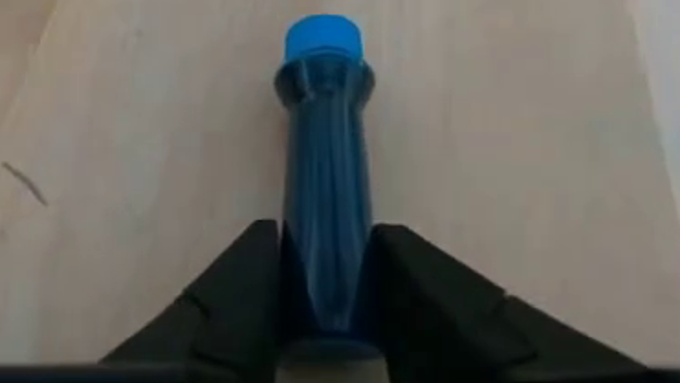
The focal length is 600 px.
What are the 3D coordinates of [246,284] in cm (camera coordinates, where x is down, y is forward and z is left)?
(1.2, 7.8, 1.2)

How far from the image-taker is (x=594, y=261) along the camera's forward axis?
122mm

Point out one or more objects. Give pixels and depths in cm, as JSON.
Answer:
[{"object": "dark blue tube", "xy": [327, 184], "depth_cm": 10.3}]

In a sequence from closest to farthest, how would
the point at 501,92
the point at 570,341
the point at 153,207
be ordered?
the point at 570,341 < the point at 153,207 < the point at 501,92

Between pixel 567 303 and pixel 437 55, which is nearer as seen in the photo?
pixel 567 303

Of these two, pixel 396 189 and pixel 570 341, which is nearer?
pixel 570 341

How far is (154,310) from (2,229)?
0.034m

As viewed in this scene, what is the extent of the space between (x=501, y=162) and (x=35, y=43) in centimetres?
10.6

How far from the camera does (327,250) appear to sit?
0.097 metres

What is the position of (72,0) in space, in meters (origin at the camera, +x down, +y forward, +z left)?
(-0.045, 0.132, 0.064)

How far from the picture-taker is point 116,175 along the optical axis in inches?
4.52

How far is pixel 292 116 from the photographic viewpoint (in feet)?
0.378

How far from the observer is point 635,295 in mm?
120

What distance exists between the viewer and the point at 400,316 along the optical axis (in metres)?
0.088

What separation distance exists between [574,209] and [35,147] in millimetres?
110

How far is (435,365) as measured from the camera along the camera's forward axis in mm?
77

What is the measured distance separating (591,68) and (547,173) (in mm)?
32

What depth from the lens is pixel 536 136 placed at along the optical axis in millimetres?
133
